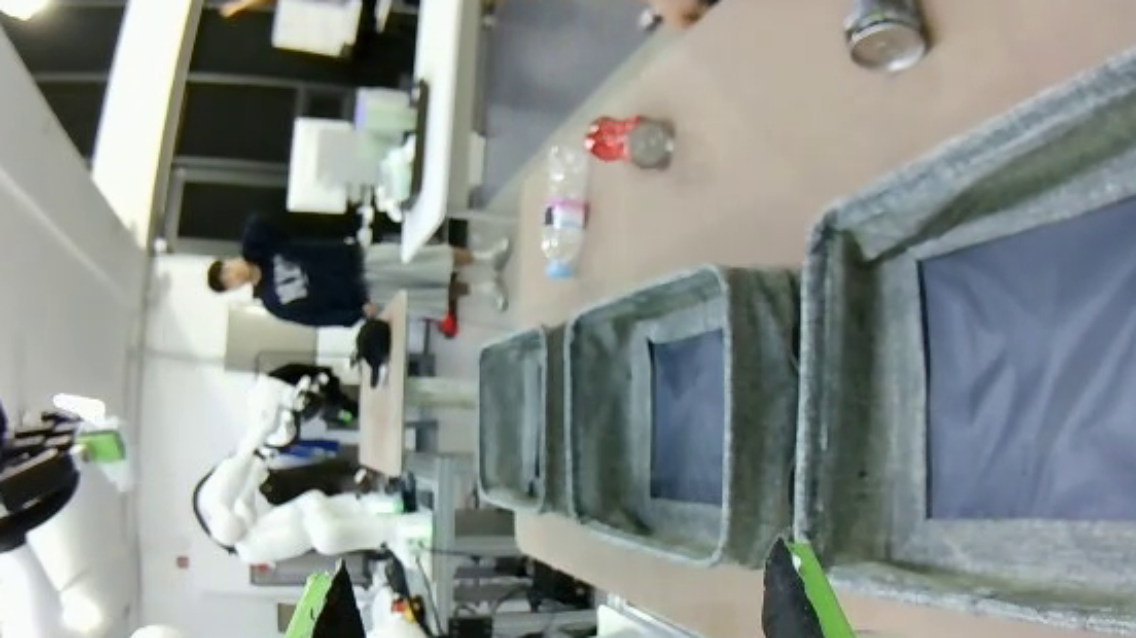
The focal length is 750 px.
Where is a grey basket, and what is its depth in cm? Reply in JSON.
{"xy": [743, 303], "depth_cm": 51.5}
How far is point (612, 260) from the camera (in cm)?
87.6
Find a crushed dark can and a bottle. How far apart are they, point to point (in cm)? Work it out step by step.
Crushed dark can: pixel (885, 29), depth ~ 40.1 cm
Bottle: pixel (566, 194), depth ~ 94.5 cm
Gap across the image ~ 18.2 cm
Depth gap = 94.5 - 40.1 = 54.4 cm
Straight-line distance = sqrt(gap across the image**2 + depth gap**2) = sqrt(18.2**2 + 54.4**2) = 57.4 cm
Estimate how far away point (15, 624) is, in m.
0.63
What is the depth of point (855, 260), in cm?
44.2
